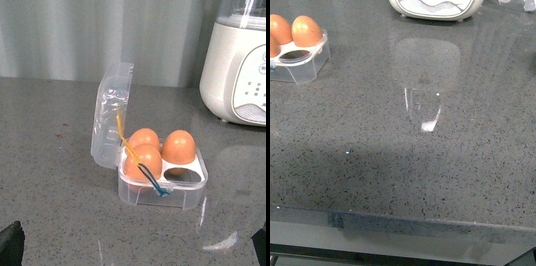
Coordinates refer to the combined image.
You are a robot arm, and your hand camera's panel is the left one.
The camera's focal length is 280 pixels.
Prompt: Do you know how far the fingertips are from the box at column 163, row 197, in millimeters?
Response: 216 mm in a straight line.

